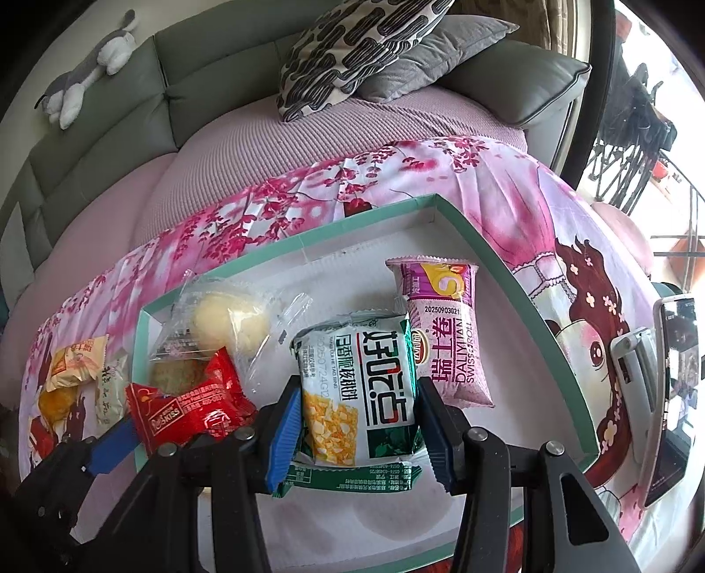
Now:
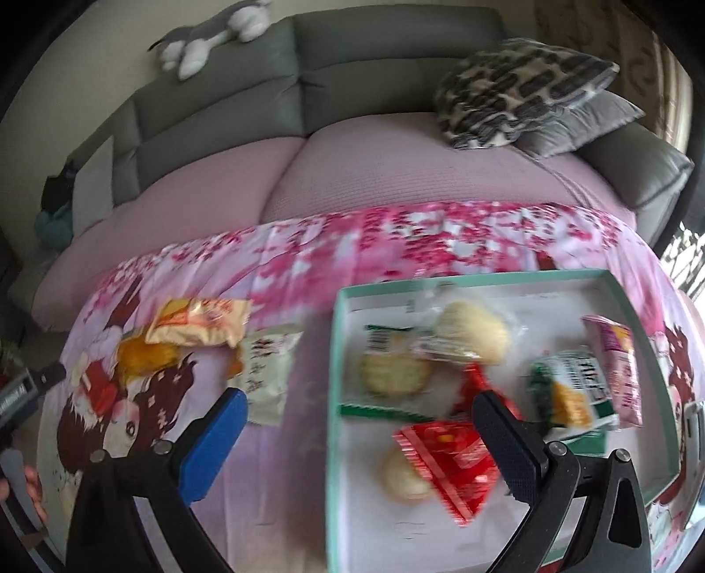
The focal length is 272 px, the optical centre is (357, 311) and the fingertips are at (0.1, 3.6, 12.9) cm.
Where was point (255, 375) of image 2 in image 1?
[105, 398]
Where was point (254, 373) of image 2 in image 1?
[104, 396]
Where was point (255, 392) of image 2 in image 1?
[107, 412]
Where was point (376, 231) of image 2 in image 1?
[189, 237]
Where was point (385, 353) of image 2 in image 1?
[165, 360]
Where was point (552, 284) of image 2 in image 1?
[357, 234]
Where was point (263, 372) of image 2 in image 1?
[108, 394]
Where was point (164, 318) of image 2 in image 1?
[54, 369]
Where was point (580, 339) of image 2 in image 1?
[392, 293]
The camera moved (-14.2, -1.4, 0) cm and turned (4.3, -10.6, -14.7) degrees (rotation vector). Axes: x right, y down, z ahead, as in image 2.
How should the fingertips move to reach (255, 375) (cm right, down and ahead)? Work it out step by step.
Match in image 1: (105, 398)
Lens distortion: too large to triangulate
Depth by eye ≈ 20.1 cm
Right of the camera ≈ -8.2 cm
Down from the camera ≈ 5.1 cm
Offset = (right, down, depth) − fingertips = (-8.2, 5.1, 20.1) − (0.1, 3.6, 12.9) = (-8.3, 1.5, 7.2) cm
Would closing now pinch that exact spot? no
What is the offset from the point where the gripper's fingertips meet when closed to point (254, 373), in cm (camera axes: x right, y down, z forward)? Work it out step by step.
Match in image 1: (104, 396)
Lens distortion: too large to triangulate
Depth by eye ≈ 20.2 cm
Right of the camera ≈ -8.2 cm
Down from the camera ≈ 4.9 cm
Offset = (right, down, depth) − fingertips = (-8.2, 4.9, 20.2) − (0.1, 3.6, 12.9) = (-8.3, 1.3, 7.3) cm
Would closing now pinch that exact spot? no
